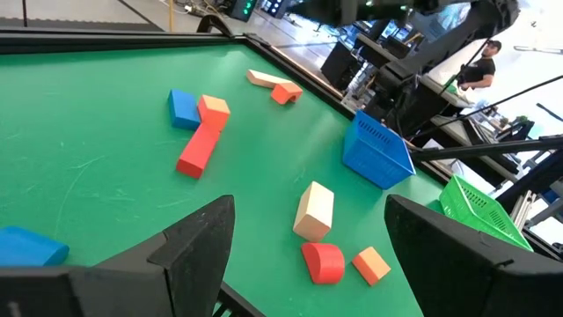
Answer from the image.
If I'm looking through this camera, how far away is the spot at column 62, row 244? Answer in m. Answer in JSON. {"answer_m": 0.164}
If I'm looking through this camera, how far away is the spot at column 40, row 194? Answer in m. Answer in JSON. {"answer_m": 0.197}
If I'm looking through this camera, how far away is the spot at column 434, row 84? Answer in m. Answer in JSON. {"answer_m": 0.950}
If I'm looking through this camera, how far away is the spot at column 537, row 48? Answer in m. Answer in JSON. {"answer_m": 2.730}
If I'm looking through this camera, how far away is the spot at column 161, row 73? Answer in m. Answer in JSON. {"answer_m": 0.406}
